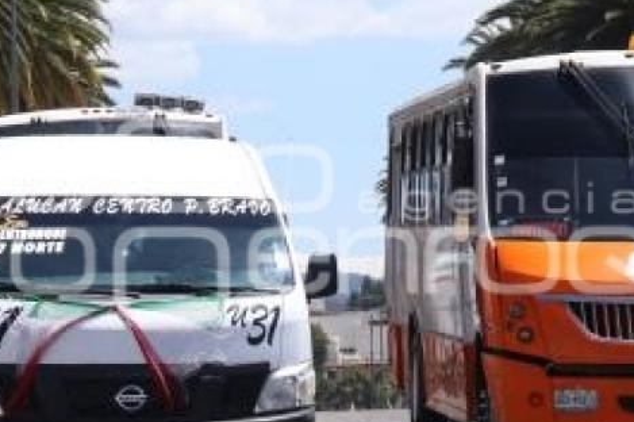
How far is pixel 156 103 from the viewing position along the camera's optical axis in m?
25.1

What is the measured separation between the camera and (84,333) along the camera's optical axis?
43.4 feet

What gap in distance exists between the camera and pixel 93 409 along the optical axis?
1321 cm

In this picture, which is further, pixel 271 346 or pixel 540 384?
pixel 540 384

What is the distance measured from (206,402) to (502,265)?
5.56 metres

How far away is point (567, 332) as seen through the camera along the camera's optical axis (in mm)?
18128

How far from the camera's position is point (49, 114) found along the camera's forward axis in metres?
22.6

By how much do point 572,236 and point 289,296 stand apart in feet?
16.9

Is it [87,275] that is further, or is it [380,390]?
[380,390]

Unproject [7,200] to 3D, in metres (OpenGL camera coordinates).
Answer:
(-1.70, 0.06, -14.53)

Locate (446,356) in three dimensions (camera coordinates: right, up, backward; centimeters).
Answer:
(105, -118, -2130)

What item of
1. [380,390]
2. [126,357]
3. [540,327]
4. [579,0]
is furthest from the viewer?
[380,390]

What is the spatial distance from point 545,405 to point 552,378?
20 centimetres

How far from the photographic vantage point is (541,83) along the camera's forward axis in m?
19.4

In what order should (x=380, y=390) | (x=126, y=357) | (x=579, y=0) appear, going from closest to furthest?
(x=126, y=357) → (x=579, y=0) → (x=380, y=390)

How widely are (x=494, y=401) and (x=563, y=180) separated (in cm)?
166

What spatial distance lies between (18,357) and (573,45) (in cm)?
4594

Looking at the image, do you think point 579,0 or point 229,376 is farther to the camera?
point 579,0

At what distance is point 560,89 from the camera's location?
1932cm

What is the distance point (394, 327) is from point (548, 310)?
7.31m

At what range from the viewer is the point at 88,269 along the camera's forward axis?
14.0m

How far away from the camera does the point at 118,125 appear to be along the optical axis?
74.4 ft

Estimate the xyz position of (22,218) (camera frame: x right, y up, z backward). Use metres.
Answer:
(-1.60, -0.04, -14.36)
